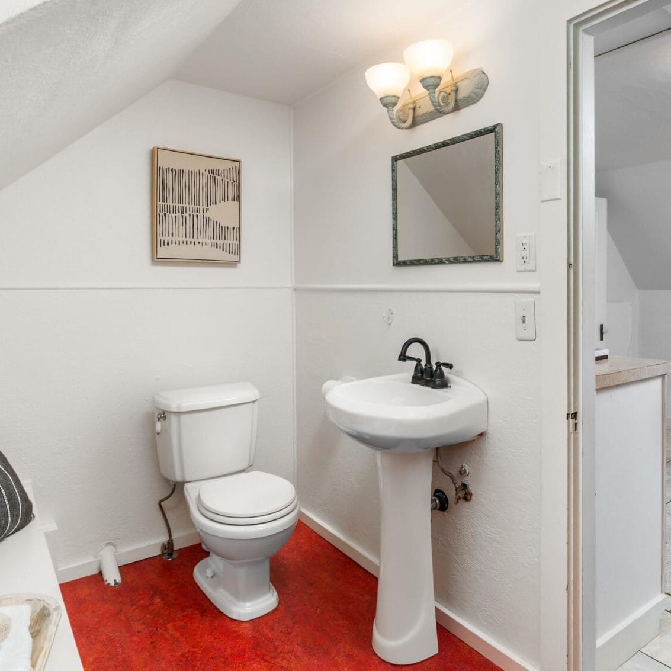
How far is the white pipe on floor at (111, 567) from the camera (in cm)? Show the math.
Opposite edges: (105, 544), (113, 586)
Actual size ≈ 17.8 cm
Size in the image = √((113 − 105)² + (586 − 544)²) = 43 px
Focal length ≈ 540 px
Distance from the camera = focal length × actual size ÷ size in the image = 540 × 17.8 ÷ 43 = 223.5 cm
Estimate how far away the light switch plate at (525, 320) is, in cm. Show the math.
Opposite edges: (525, 299), (525, 341)
Actual size ≈ 12.5 cm
Size in the image = 341 − 299 = 42 px
Distance from the camera = focal length × actual size ÷ size in the image = 540 × 12.5 ÷ 42 = 160.7 cm
